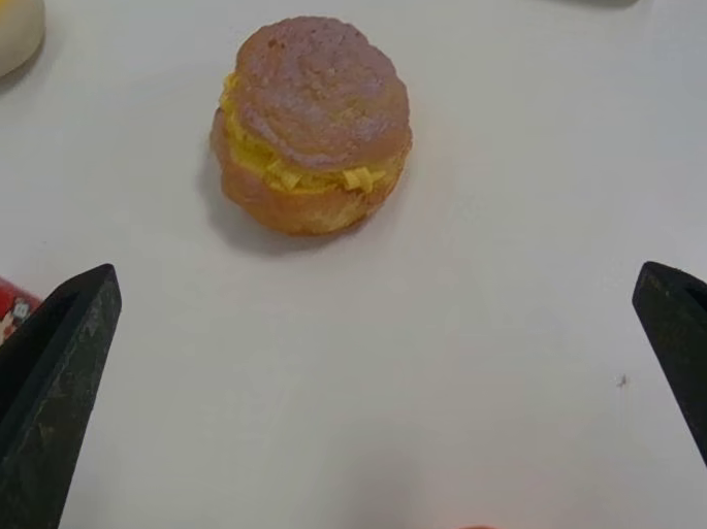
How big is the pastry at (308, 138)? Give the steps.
Actual size: about 7.6 cm
Edge pixels: (277, 230), (348, 25)
Size in pixels = sqrt((348 - 277)^2 + (230 - 25)^2) = 217 px
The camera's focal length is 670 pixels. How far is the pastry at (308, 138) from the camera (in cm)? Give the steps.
Depth = focal length * actual size / size in pixels = 670 * 7.6 / 217 = 23.5 cm
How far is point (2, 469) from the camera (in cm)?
7.6
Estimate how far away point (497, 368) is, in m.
0.244
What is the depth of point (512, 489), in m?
0.233
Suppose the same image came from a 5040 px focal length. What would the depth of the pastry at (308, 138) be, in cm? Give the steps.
Depth = focal length * actual size / size in pixels = 5040 * 7.6 / 217 = 176.5 cm
